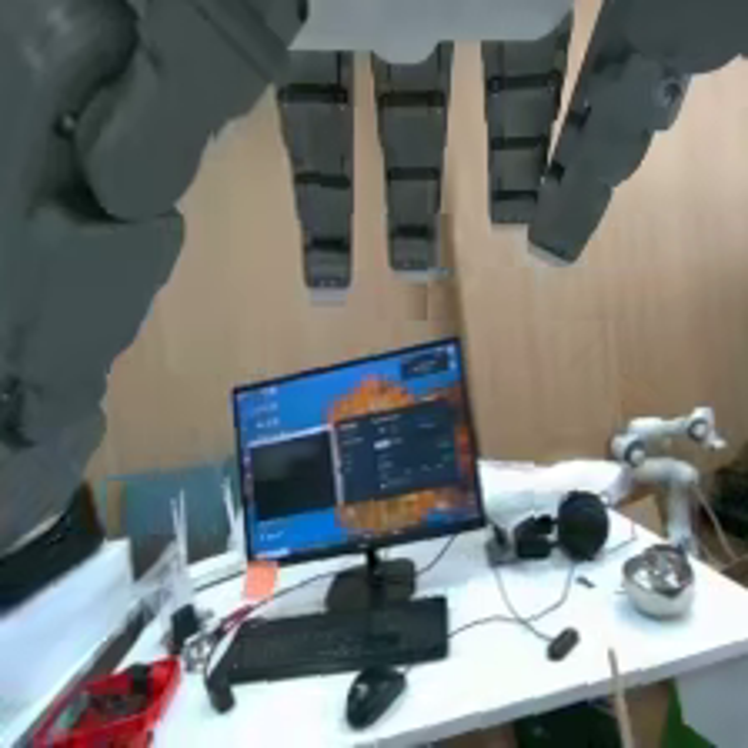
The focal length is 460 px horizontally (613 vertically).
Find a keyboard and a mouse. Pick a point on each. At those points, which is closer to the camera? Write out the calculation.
Keyboard: at (412, 632), depth: about 82.6 cm
Mouse: at (375, 689), depth: about 68.2 cm
Comparison: 68.2 < 82.6
Closer to the camera: mouse
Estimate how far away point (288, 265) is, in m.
2.60
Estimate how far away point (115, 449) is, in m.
2.51
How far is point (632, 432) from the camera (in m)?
2.40
